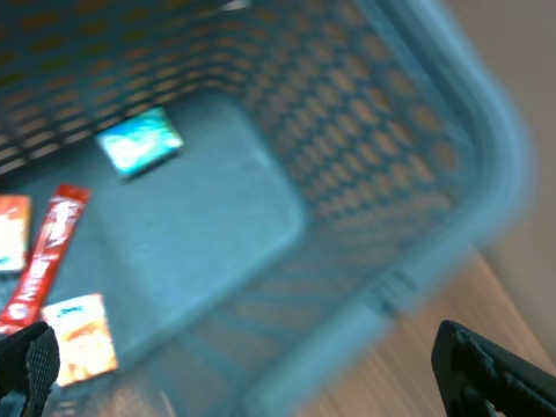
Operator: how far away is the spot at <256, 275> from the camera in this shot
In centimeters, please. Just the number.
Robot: 43.1
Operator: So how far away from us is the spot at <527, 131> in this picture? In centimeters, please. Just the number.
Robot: 48.7
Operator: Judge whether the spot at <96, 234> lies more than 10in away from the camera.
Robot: yes
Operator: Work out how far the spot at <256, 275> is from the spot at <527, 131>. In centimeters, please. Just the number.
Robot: 37.8
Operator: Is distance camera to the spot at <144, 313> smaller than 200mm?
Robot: no
